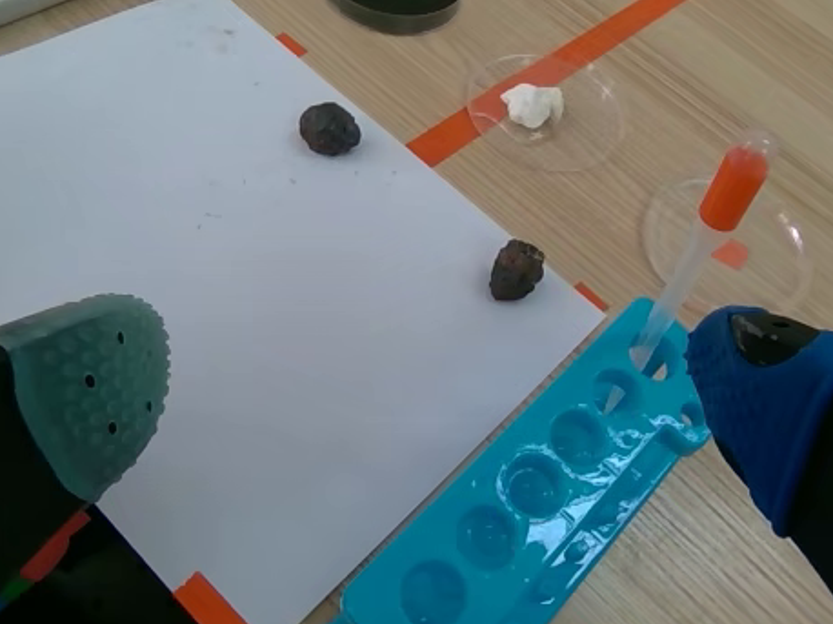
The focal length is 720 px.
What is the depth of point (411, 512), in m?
0.276
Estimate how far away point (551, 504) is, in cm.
23.4
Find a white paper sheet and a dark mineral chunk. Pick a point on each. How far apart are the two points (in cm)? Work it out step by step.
White paper sheet: at (119, 157), depth: about 32.9 cm
Dark mineral chunk: at (515, 275), depth: about 32.2 cm
Gap across the image: about 19.3 cm
Depth gap = 32.9 - 32.2 = 0.7 cm
Total distance = sqrt(gap across the image^2 + depth gap^2) = sqrt(19.3^2 + 0.7^2) = 19.3 cm
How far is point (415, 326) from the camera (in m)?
0.317
